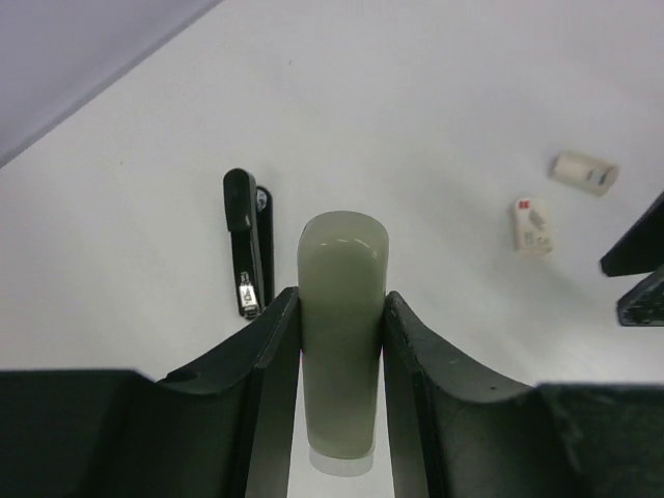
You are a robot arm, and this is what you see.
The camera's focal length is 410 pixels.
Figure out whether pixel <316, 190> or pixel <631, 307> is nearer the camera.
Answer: pixel <631, 307>
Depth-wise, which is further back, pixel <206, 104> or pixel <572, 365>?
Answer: pixel <206, 104>
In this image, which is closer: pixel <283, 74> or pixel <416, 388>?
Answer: pixel <416, 388>
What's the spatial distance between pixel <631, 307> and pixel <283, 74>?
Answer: 18.1 in
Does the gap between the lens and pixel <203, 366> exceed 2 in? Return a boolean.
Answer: true
